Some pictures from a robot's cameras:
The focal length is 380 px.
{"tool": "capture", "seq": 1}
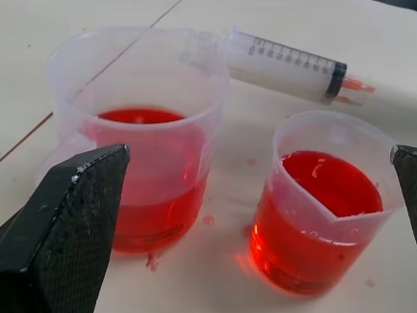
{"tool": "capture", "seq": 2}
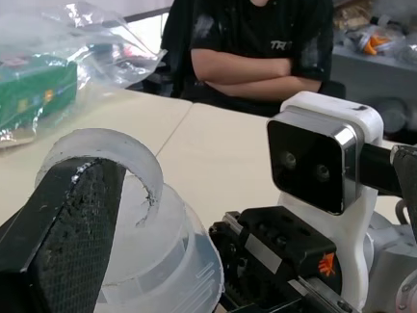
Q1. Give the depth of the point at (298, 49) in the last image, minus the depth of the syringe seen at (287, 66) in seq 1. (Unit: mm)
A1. 599 mm

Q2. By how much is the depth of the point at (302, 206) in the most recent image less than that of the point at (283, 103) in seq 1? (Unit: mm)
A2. 183 mm

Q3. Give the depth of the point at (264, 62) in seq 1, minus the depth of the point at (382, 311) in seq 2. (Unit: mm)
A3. 154 mm

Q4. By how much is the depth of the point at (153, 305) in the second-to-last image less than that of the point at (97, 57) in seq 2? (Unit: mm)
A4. 399 mm

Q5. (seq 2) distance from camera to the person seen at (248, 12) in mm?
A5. 971 mm

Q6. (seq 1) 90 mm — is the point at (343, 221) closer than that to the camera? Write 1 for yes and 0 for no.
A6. 0

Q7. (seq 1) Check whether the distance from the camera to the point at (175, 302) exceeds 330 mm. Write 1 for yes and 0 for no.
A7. 0

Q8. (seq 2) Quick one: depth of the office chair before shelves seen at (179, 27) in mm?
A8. 1073 mm

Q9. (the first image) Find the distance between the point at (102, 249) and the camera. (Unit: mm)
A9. 82 mm

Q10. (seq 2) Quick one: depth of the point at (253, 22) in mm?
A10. 975 mm

